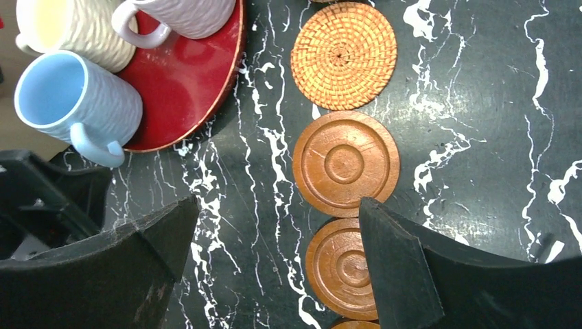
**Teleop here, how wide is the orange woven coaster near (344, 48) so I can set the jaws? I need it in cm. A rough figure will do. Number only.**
11

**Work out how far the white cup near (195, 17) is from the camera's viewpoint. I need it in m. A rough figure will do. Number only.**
0.31

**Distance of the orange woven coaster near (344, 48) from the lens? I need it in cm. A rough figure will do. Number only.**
30

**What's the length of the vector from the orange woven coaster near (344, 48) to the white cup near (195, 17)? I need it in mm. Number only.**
159

